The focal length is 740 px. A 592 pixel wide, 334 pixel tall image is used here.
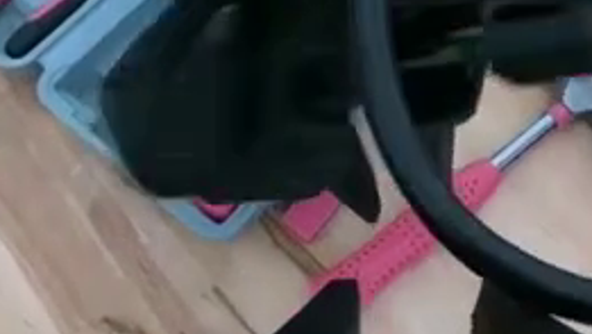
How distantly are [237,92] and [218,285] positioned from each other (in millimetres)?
169

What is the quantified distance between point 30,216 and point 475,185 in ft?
0.699

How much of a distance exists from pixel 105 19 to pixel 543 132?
0.735 ft

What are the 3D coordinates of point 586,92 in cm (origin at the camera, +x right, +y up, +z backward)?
(15.0, 3.8, -37.0)

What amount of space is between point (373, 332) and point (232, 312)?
6.5cm

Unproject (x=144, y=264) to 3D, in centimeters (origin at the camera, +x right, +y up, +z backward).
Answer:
(-7.0, -4.5, -34.5)

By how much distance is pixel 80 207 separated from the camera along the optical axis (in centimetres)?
35.4

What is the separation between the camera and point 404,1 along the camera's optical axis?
0.676ft

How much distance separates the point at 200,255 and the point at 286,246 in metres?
0.040

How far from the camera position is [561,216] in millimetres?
352

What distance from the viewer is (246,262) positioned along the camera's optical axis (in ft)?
1.131

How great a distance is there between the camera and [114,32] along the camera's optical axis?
0.364 metres

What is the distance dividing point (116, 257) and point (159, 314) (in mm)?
34

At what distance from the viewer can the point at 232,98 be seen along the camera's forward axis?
0.628 feet

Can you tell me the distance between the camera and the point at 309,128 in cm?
19.5

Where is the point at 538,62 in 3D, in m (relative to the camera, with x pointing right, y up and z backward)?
(0.067, 0.029, -0.199)

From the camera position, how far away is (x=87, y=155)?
0.363m

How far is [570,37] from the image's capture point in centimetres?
19.3
